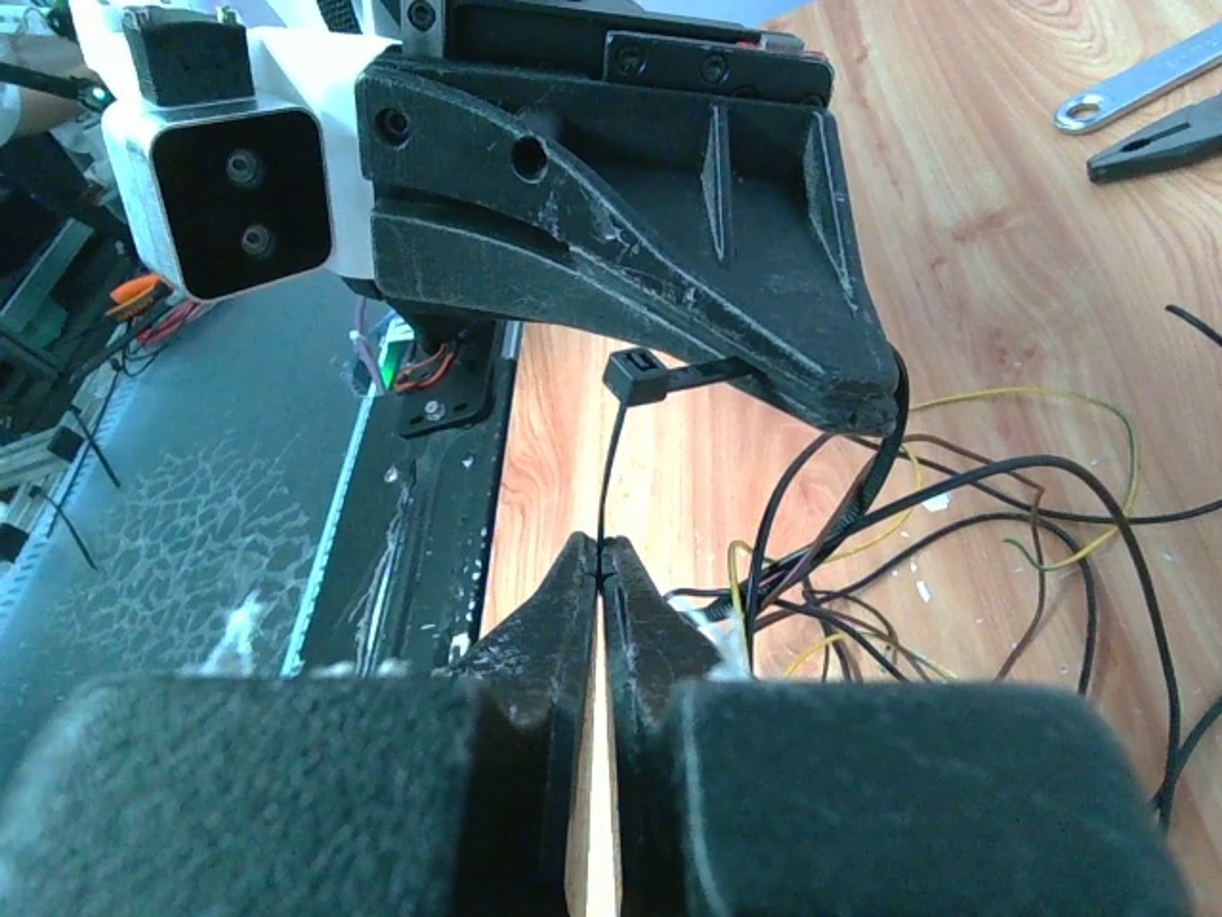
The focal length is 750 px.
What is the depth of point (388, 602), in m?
0.424
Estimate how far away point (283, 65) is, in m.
0.168
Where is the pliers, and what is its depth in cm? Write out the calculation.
Pixel: (1180, 138)
Opposite edges: (1150, 124), (1167, 169)
Size in the image = √((1167 − 1150)² + (169 − 124)²) = 48 px
Real size ≈ 2.4 cm
Distance from the camera = focal length × real size / size in the image = 750 × 2.4 / 48 = 37.5 cm
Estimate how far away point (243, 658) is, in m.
0.452
